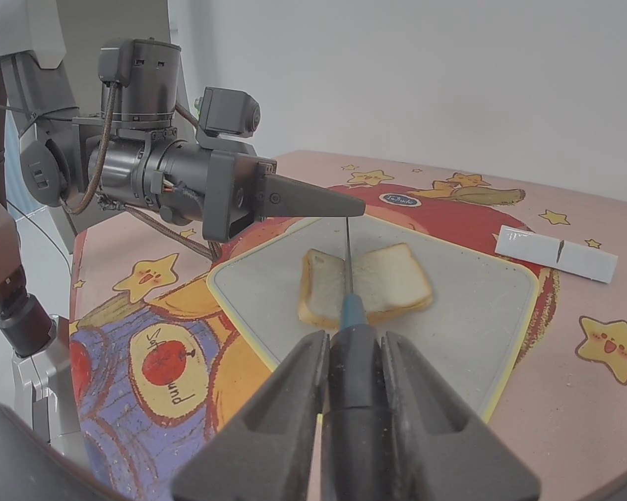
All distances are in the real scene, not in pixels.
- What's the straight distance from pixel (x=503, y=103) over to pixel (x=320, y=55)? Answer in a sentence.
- The Euclidean distance from pixel (x=503, y=103) to pixel (x=320, y=55) measures 17.1 inches.
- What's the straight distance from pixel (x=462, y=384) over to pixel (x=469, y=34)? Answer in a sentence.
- The Euclidean distance from pixel (x=462, y=384) to pixel (x=469, y=34) measures 19.2 inches.
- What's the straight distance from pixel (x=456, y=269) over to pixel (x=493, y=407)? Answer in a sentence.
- The Euclidean distance from pixel (x=456, y=269) to pixel (x=493, y=407) measures 4.9 inches.
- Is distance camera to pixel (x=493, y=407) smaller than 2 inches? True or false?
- False
